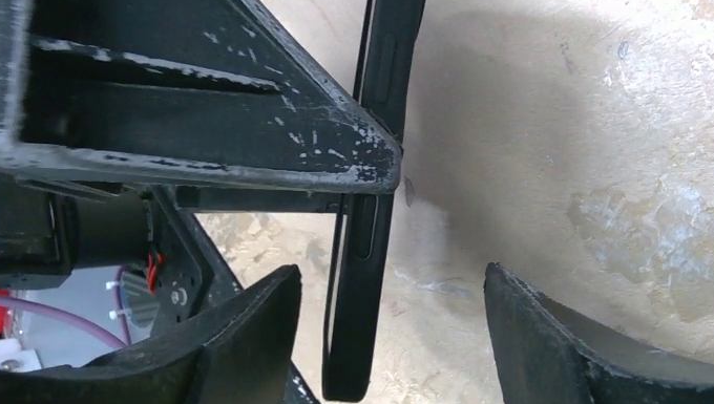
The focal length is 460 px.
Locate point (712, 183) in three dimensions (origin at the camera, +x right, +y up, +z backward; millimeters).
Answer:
(113, 6, -136)

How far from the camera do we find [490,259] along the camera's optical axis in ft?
0.626

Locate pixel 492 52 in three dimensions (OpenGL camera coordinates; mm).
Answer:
(58, 63, -191)

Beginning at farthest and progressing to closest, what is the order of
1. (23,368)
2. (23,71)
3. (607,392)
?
1. (23,368)
2. (23,71)
3. (607,392)

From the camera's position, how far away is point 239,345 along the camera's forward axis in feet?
0.308

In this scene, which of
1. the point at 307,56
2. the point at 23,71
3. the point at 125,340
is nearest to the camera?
the point at 23,71

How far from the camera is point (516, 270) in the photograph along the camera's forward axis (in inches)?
7.20

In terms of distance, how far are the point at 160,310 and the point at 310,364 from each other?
7.21 inches

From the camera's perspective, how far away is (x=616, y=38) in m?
0.156

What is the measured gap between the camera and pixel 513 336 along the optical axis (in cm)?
10.8

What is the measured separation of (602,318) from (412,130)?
0.385 ft

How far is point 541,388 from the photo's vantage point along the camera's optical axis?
0.287 ft

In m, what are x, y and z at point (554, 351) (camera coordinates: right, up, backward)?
(0.037, -0.028, -0.080)

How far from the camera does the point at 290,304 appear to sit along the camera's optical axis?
137 mm

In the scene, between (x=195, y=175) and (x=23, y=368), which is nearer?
(x=195, y=175)

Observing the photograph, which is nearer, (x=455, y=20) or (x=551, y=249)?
(x=551, y=249)

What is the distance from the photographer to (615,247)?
0.156m

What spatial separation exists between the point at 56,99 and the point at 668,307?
7.13 inches

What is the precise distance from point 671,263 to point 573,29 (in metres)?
0.092

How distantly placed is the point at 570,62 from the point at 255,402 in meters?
0.157

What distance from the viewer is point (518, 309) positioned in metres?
0.105

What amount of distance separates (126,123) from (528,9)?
0.503 feet
